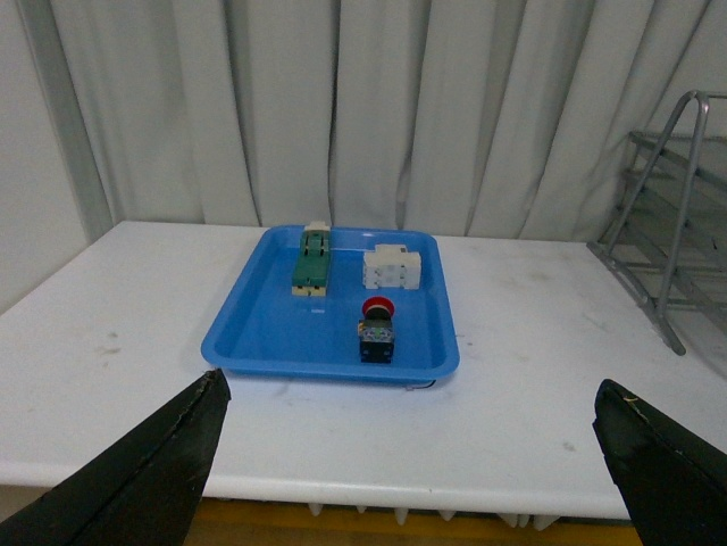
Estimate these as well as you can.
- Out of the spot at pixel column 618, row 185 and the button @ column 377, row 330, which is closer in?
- The button @ column 377, row 330
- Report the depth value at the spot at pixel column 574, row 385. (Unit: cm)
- 46.7 cm
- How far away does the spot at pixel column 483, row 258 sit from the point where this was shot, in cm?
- 69.1 cm
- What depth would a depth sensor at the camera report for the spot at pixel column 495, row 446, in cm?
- 39.8 cm
